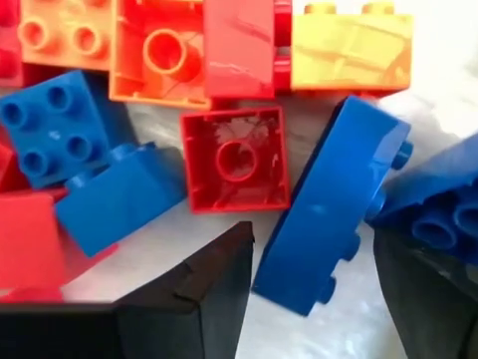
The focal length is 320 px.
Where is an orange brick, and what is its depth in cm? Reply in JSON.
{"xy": [64, 30], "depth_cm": 9.9}
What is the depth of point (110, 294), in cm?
13.7
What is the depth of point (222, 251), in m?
0.076
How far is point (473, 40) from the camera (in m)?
0.110
